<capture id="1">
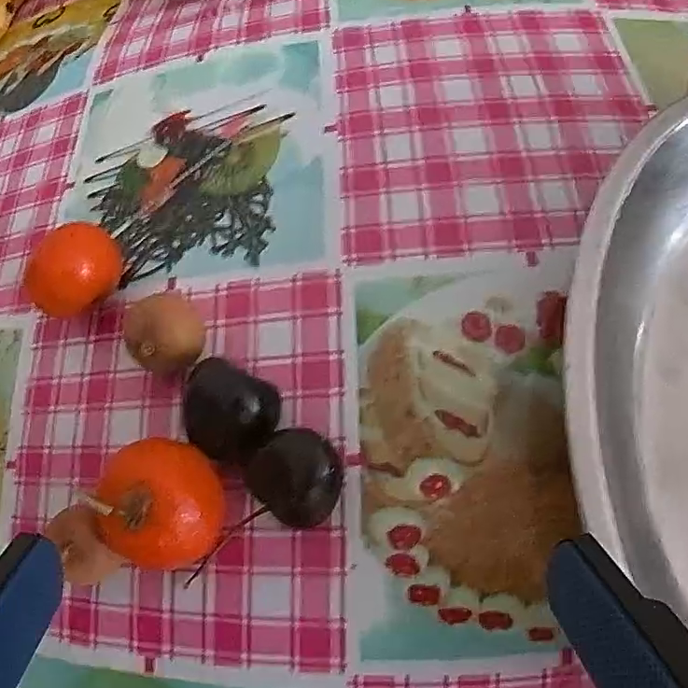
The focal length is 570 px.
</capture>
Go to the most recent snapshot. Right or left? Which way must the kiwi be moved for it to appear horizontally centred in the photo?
Right

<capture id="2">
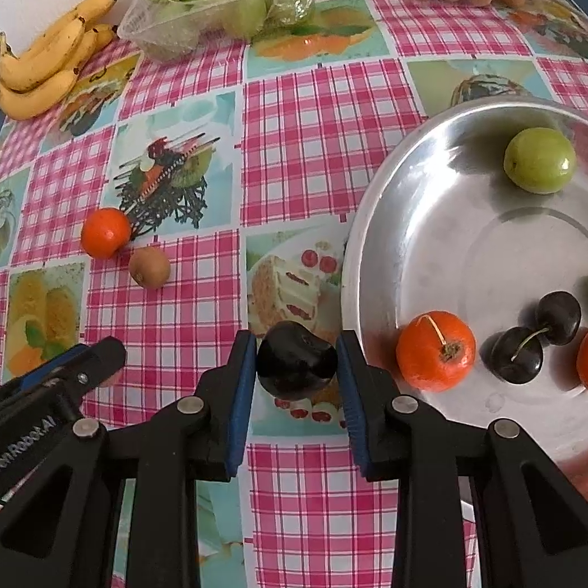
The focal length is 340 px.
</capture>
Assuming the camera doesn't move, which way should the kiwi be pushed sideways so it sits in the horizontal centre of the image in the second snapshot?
Right

